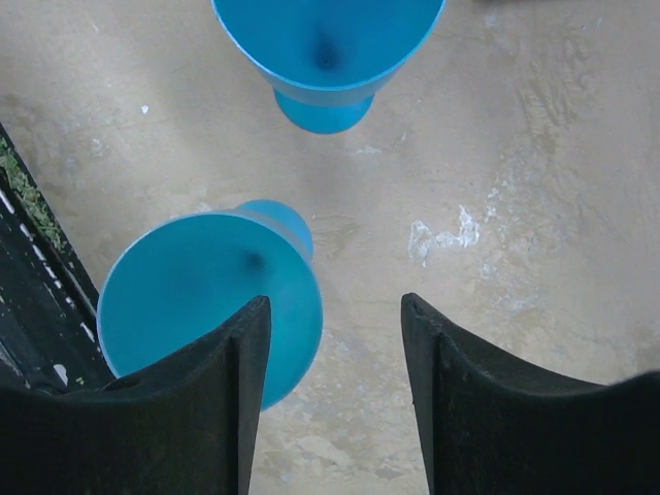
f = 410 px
the surface at (542, 222) depth value (millimeters) ... 323
further back: the surface at (633, 282) or the surface at (65, 66) ... surface at (633, 282)
proximity winner the surface at (117, 326) vs the surface at (547, 60) ... surface at (117, 326)
